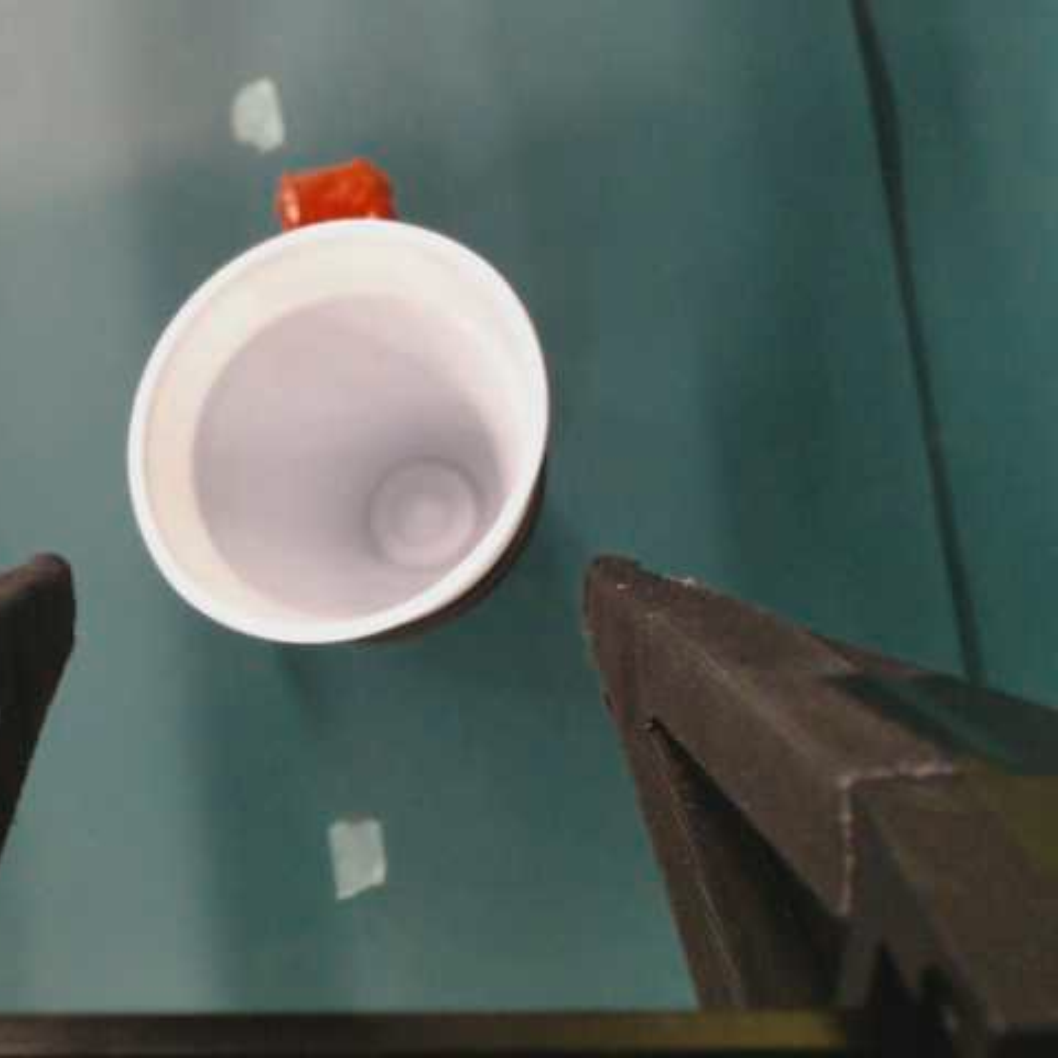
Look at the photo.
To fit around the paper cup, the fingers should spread 7.5 centimetres.
